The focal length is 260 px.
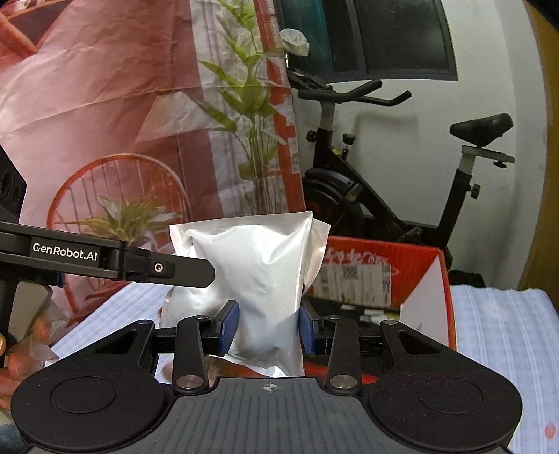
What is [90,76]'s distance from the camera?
1.357 ft

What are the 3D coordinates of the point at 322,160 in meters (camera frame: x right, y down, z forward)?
(0.231, -0.351, 1.055)

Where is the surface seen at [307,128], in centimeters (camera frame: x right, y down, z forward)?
(18.3, -54.0, 113.2)

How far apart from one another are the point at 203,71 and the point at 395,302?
0.761 meters

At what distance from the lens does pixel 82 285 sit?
0.537 metres

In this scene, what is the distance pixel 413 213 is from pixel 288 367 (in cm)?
121.4

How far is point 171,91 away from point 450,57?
117.9 cm

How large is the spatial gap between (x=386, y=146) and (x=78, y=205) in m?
1.222

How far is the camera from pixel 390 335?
0.077 m

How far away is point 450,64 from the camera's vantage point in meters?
0.746

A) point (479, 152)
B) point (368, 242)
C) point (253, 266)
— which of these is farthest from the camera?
point (479, 152)

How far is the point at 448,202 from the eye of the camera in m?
0.747

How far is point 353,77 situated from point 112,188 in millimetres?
1266

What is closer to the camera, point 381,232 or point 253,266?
point 253,266

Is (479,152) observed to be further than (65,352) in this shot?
Yes

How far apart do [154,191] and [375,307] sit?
58.6 cm

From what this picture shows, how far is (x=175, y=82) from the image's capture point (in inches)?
22.89

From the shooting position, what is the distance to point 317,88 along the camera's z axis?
3.088 feet

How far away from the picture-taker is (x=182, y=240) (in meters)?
0.183

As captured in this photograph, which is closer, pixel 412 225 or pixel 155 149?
pixel 155 149

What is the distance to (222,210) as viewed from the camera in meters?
0.816

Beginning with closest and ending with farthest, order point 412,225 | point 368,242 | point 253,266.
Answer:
point 253,266 < point 368,242 < point 412,225

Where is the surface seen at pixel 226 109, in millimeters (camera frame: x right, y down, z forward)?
(-129, -416, 726)
